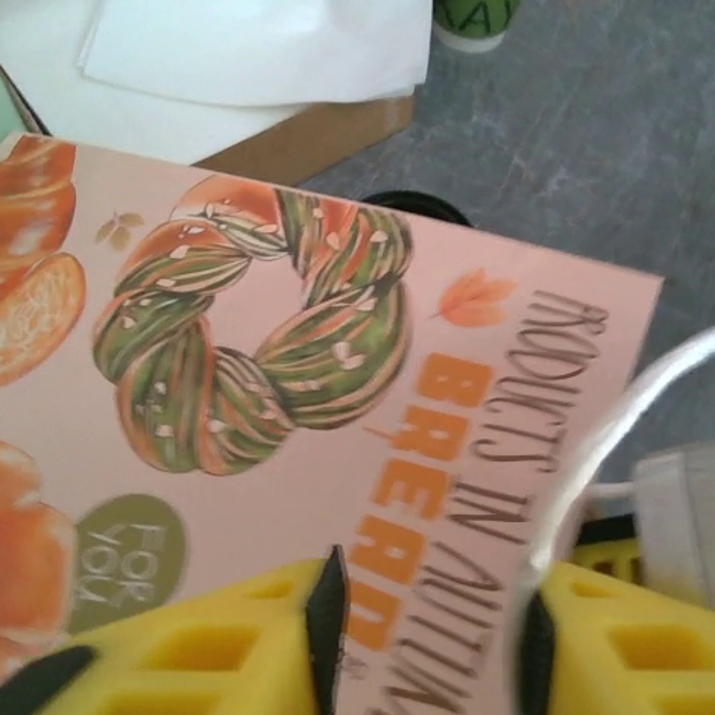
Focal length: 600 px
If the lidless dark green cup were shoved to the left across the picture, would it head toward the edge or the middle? the middle
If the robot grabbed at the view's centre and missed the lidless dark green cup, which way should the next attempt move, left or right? right
